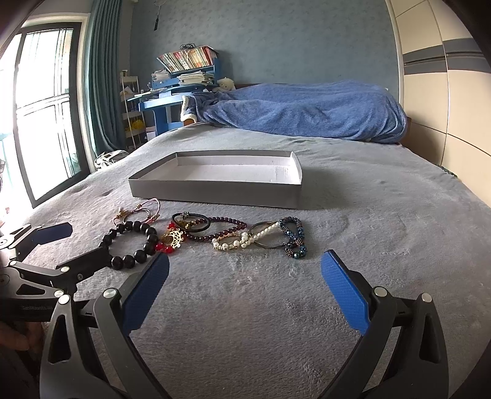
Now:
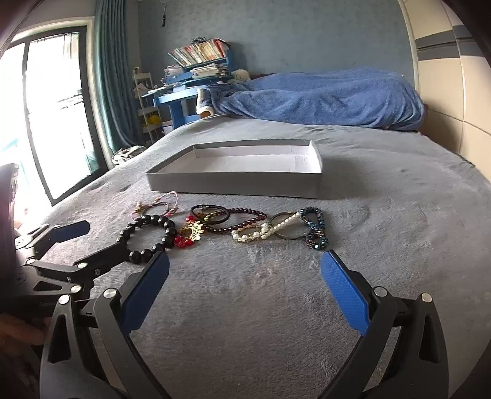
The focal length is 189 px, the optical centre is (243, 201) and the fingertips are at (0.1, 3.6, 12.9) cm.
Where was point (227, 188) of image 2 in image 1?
[208, 197]
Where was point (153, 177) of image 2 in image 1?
[135, 183]
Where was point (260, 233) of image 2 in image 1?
[240, 241]
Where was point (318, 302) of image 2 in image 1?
[298, 308]
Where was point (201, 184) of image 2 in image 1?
[183, 192]
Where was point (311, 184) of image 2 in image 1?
[290, 194]
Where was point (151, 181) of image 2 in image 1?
[133, 187]
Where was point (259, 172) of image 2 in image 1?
[239, 182]
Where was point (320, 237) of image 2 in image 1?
[299, 246]
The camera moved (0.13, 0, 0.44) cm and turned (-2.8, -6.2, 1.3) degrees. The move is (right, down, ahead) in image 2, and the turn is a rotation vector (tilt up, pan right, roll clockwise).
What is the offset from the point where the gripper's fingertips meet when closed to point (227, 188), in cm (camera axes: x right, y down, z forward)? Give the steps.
In image 1: (208, 197)
Lens distortion: small
Corrected for the turn = (208, 197) rotated by (2.8, 6.2, -1.3) degrees = (229, 188)
Parallax in x = 229 - 227 = 2 px, too small to triangulate
Depth ≈ 27.2 cm
Right of the camera ≈ -2.2 cm
Down from the camera ≈ -1.7 cm
From the fingertips = (right, down, depth) - fingertips = (-2.2, -1.7, 27.2) - (0.1, 3.6, 12.9) = (-2.3, -5.3, 14.3) cm
Between the fingers? no
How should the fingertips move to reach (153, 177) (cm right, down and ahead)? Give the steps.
In image 1: (135, 183)
Lens distortion: too large to triangulate
Depth ≈ 30.0 cm
Right of the camera ≈ -15.5 cm
Down from the camera ≈ -4.1 cm
From the fingertips = (right, down, depth) - fingertips = (-15.5, -4.1, 30.0) - (0.1, 3.6, 12.9) = (-15.6, -7.7, 17.1) cm
Between the fingers? no
